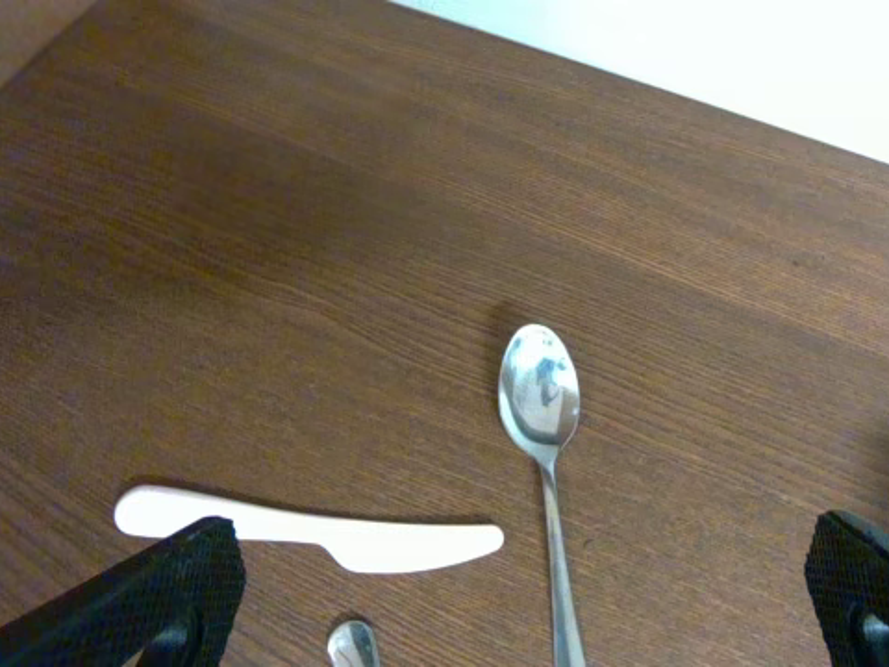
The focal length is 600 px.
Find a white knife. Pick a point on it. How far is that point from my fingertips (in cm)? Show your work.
Where the fingertips would meet: at (524, 548), depth ≈ 9.5 cm
White knife: at (376, 547), depth ≈ 27.6 cm
Ahead = object depth - fingertip depth = 27.6 - 9.5 = 18.1 cm
Right of the fingertips ≈ -7.0 cm
Down from the fingertips ≈ 6.4 cm
Distance = sqrt(ahead^2 + right^2 + down^2) = sqrt(18.1^2 + (-7.0)^2 + 6.4^2) = 20.4 cm
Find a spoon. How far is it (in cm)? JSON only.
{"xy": [538, 373], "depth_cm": 29.6}
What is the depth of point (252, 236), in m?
0.35
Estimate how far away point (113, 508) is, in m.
0.28
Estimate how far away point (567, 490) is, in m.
0.29
